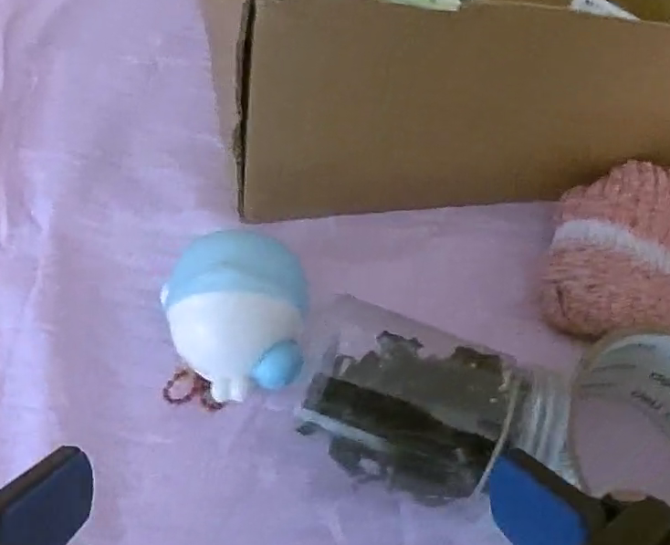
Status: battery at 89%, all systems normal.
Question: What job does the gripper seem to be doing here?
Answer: Possibly picking up tabletop items

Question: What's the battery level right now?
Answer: The battery is at 89%.

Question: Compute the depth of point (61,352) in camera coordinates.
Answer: Around 22 centimeters

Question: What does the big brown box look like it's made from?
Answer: Cardboard

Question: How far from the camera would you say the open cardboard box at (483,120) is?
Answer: Around 24 centimeters

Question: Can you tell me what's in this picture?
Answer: A blue and white rounded toy, a clear jar with dark pieces inside, a roll of tape, a fuzzy pink and white item and a cardboard box sit on a pale pink cloth, with blue gripper fingertips at the bottom edge.

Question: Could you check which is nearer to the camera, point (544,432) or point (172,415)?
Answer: Point (544,432)

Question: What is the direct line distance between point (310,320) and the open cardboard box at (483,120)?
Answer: Around 10 centimeters

